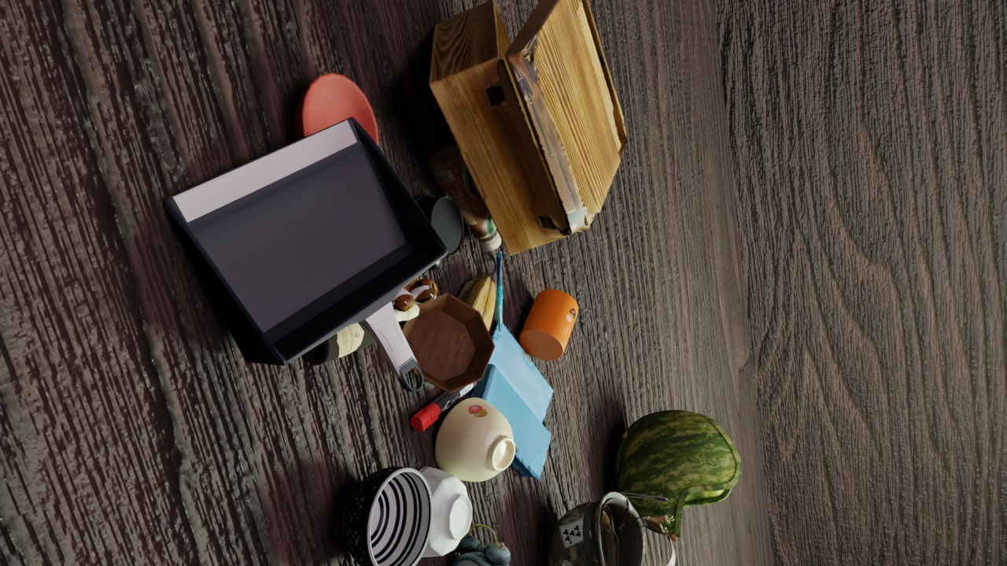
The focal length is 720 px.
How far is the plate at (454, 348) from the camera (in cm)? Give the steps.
Edges: (432, 299), (470, 384)
Physical span ~ 12.2 cm
Apparent span = sqrt((470 - 432)**2 + (384 - 299)**2) = 93 px
Depth = focal length * physical span / apparent span = 720 * 12.2 / 93 = 94.5 cm
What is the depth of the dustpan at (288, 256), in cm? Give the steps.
Edges: (214, 308), (424, 212)
Physical span ~ 23.5 cm
Apparent span = sqrt((424 - 214)**2 + (308 - 212)**2) = 231 px
Depth = focal length * physical span / apparent span = 720 * 23.5 / 231 = 73.2 cm
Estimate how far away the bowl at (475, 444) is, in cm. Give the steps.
Edges: (475, 397), (475, 482)
Physical span ~ 11.7 cm
Apparent span = 482 - 397 = 85 px
Depth = focal length * physical span / apparent span = 720 * 11.7 / 85 = 99.1 cm
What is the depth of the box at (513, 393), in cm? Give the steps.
Edges: (504, 326), (538, 478)
Physical span ~ 25.2 cm
Apparent span = sqrt((538 - 504)**2 + (478 - 326)**2) = 156 px
Depth = focal length * physical span / apparent span = 720 * 25.2 / 156 = 116.3 cm
